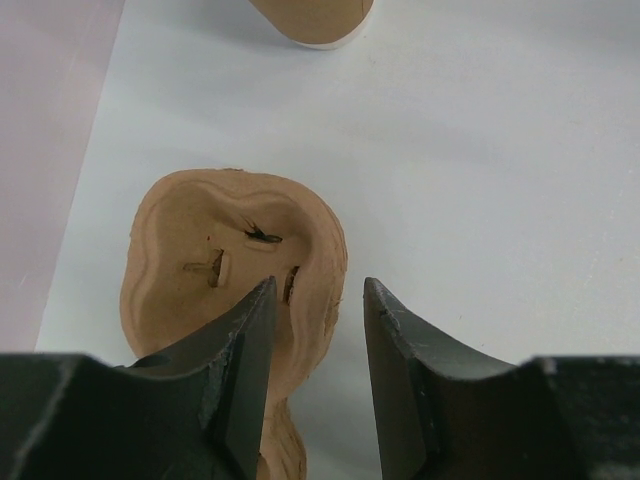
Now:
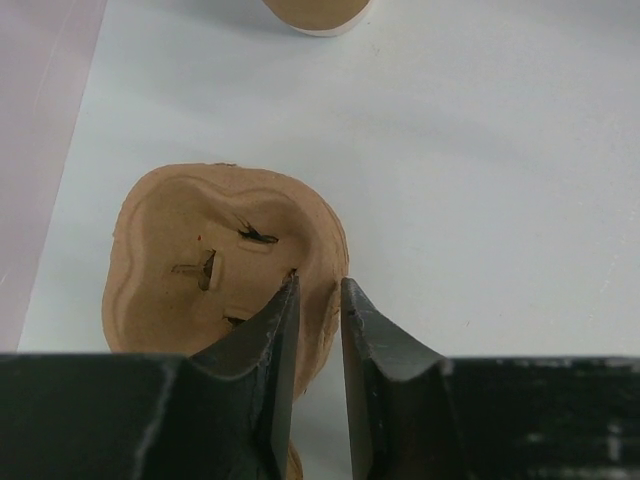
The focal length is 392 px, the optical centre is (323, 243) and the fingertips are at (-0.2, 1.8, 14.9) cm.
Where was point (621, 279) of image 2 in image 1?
[603, 274]
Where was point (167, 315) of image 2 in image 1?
[179, 310]
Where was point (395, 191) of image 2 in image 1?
[391, 193]
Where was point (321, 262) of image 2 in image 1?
[321, 259]
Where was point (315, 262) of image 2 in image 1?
[316, 259]
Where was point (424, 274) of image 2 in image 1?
[419, 270]
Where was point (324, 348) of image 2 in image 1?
[325, 338]
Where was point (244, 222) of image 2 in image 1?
[250, 223]
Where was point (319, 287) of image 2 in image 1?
[321, 282]
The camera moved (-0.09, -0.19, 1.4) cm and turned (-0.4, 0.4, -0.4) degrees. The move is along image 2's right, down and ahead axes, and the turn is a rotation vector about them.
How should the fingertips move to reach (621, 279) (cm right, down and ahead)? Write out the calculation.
Same point in image 1: (603, 274)
Lens distortion: small
Without the rotation = (603, 274) rotated by (0.4, -0.4, 0.4) degrees = (599, 273)
Shift in x = 599 - 621 = -22 px
Pixels from centre = 599 - 323 = 276 px
Depth = (focal length * move right - pixels from centre * move ahead) / shift = (392 * (-0.09) - 276 * 1.4) / (-22) = (-35.28 - 386.4) / (-22) = -421.68 / (-22) = 19.2 cm
Right of the camera: about 14.8 cm
Down from the camera: about 1.8 cm
Offset = (right, down, depth) - fingertips = (14.8, 1.8, 19.2) - (-0.2, 1.8, 14.9) = (15.0, 0.0, 4.3) cm
Is that point where the fingertips would close? no
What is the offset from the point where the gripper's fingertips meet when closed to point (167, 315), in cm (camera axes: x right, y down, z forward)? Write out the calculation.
Same point in image 1: (179, 310)
Lens distortion: small
Without the rotation = (179, 310) rotated by (0.4, -0.4, 0.4) degrees = (176, 306)
Shift in x = 176 - 167 = 9 px, too small to triangulate
Depth: about 17.9 cm
Right of the camera = (x - centre x) * depth / focal length = (167 - 323) * 17.9 / 392 = -7.1 cm
Down from the camera = (y - centre y) * depth / focal length = (315 - 243) * 17.9 / 392 = 3.3 cm
Offset = (right, down, depth) - fingertips = (-7.1, 3.3, 17.9) - (-0.2, 1.8, 14.9) = (-6.9, 1.5, 3.0) cm
Is that point where the fingertips would close? no
